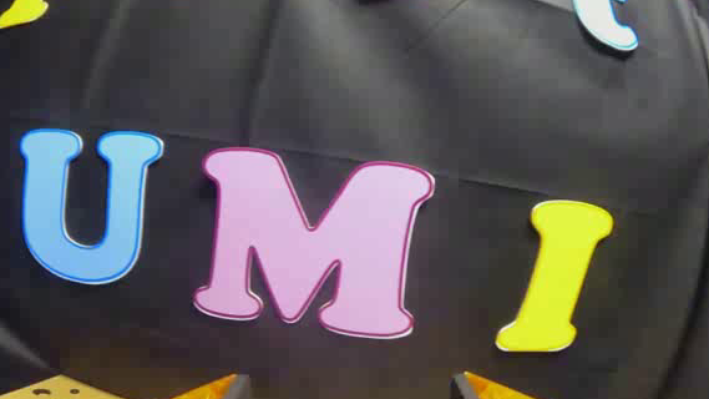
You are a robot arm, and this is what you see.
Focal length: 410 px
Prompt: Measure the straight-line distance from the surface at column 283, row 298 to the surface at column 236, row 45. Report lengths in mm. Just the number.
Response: 488

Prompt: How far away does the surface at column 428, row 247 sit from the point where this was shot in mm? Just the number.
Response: 622

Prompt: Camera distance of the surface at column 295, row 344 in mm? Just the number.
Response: 633

